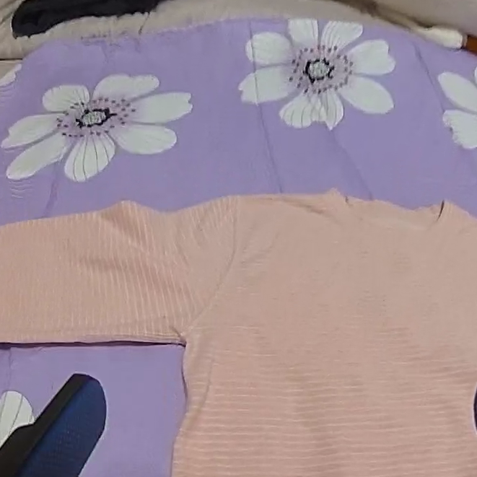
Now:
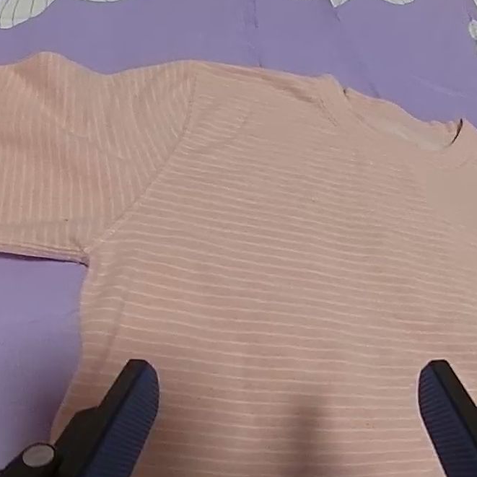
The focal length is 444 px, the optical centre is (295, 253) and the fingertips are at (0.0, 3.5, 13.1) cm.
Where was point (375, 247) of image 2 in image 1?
[381, 309]
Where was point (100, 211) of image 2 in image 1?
[187, 309]
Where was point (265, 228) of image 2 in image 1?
[301, 308]
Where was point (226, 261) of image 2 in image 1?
[277, 332]
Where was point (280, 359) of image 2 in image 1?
[320, 390]
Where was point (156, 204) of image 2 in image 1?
[224, 301]
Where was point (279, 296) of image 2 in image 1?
[316, 350]
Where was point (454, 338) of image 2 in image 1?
[448, 363]
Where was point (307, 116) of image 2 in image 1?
[320, 225]
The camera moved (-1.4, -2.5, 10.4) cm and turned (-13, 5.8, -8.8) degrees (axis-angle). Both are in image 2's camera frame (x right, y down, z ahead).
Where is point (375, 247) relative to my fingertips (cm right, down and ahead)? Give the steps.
In image 1: (381, 309)
Lens distortion: small
Corrected for the turn = (381, 309) rotated by (13, -5.8, 8.8) degrees = (333, 217)
Shift in x = 333 - 375 = -42 px
Pixels from centre = 333 - 295 = 38 px
Depth = (focal length * move right - pixels from centre * move ahead) / shift = (444 * (-1.4) - 38 * 10.4) / (-42) = (-621.6 - 395.2) / (-42) = -1016.8 / (-42) = 24.2 cm
Right of the camera = (x - centre x) * depth / focal length = (375 - 295) * 24.2 / 444 = 4.4 cm
Down from the camera = (y - centre y) * depth / focal length = (247 - 253) * 24.2 / 444 = -0.3 cm
Offset = (right, down, depth) - fingertips = (4.4, -0.3, 24.2) - (0.0, 3.5, 13.1) = (4.4, -3.8, 11.1) cm
Between the fingers? no
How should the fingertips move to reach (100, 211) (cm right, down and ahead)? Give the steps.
In image 1: (187, 309)
Lens distortion: too large to triangulate
Estimated depth ~ 20.8 cm
Right of the camera ~ -9.8 cm
Down from the camera ~ -2.1 cm
Offset = (right, down, depth) - fingertips = (-9.8, -2.1, 20.8) - (0.0, 3.5, 13.1) = (-9.8, -5.6, 7.7) cm
Between the fingers? no
